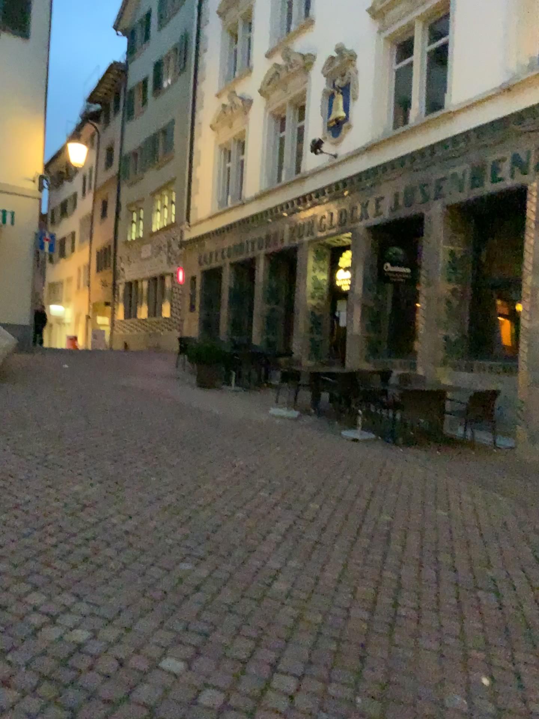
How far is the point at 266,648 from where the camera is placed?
249 cm

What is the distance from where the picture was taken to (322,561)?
3.50 m

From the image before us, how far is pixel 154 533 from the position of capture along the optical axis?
3.56 meters

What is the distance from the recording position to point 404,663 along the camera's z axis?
8.24ft

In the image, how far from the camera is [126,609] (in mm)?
2643

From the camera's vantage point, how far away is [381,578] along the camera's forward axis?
335 centimetres

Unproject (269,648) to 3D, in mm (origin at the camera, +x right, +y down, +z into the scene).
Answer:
(5, 1249, 2492)

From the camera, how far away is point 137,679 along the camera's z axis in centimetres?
217

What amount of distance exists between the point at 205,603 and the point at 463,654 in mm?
1184

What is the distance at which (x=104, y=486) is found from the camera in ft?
14.1

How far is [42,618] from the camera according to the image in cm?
249

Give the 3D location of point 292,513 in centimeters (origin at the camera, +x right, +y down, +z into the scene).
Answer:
(17, 118, 432)

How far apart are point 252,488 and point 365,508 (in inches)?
35.7

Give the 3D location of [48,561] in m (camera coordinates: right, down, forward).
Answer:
(-1.12, 1.07, 3.01)
